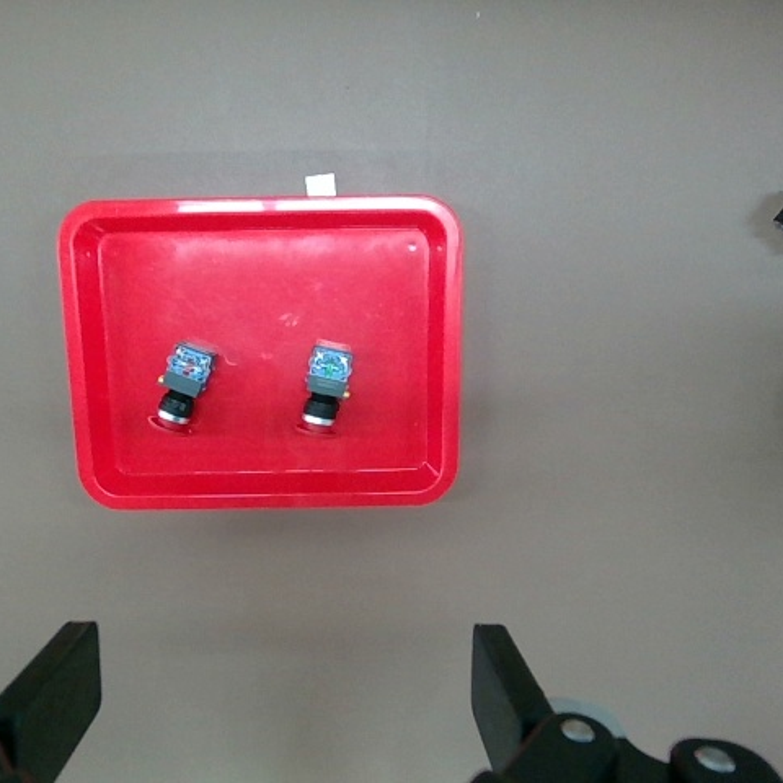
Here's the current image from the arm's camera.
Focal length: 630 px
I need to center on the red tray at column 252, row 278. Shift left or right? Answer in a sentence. To center on the red tray at column 252, row 278, the arm must translate left.
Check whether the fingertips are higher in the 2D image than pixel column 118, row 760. Yes.
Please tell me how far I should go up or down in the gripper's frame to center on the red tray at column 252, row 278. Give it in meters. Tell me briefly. Go 0.132 m up.
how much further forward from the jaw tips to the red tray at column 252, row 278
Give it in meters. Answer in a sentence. The red tray at column 252, row 278 lies ahead of the gripper tips, along the gripper axis, by 0.395 m.
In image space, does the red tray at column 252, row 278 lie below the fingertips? No.
